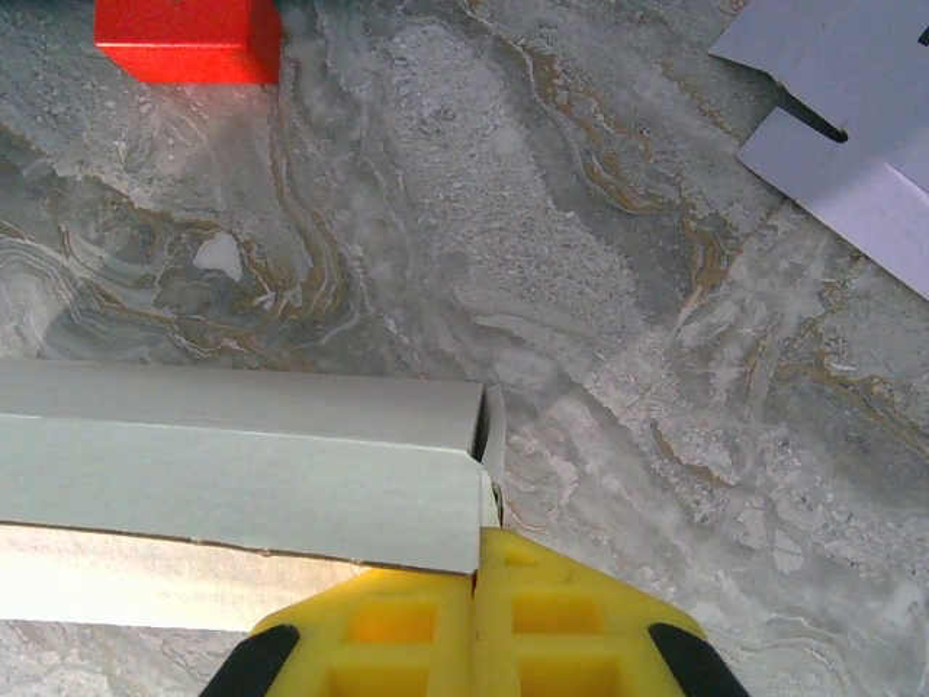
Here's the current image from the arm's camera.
Should you shift left or right to be lined up with the box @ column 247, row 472?
a: right b: left
=> b
What's the distance between the gripper's fingertips and the red block?
a: 9.8 centimeters b: 21.5 centimeters c: 4.5 centimeters
=> b
Quick one: lateral offset from the jaws to the flat lavender cardboard blank?
a: left 14.6 centimeters b: right 14.6 centimeters
=> b
Along the gripper's forward direction, how far do the fingertips have left to the flat lavender cardboard blank?
a: 9.6 centimeters b: 15.5 centimeters
=> b
